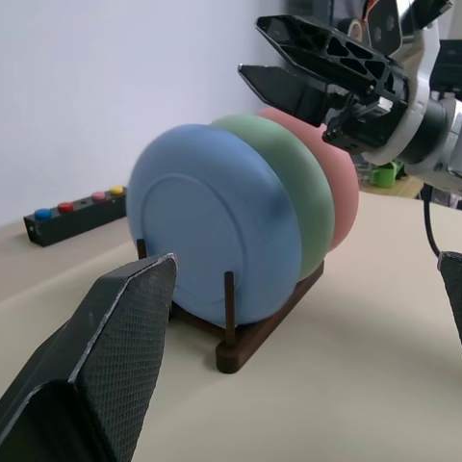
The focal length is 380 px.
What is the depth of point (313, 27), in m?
0.206
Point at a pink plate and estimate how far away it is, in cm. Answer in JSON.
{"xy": [342, 188], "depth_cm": 40.6}
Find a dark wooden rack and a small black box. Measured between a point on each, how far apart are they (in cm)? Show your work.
Dark wooden rack: pixel (257, 327), depth ≈ 35.8 cm
Small black box: pixel (71, 214), depth ≈ 58.1 cm
Offset in the image plane ≈ 31.7 cm
Depth offset = 58.1 − 35.8 = 22.3 cm
Straight-line distance = √(offset in the image plane² + depth offset²) = √(31.7² + 22.3²) = 38.8 cm
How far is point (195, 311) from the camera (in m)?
0.362
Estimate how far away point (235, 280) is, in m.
0.313
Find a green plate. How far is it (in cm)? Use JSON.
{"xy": [298, 184], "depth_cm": 33.6}
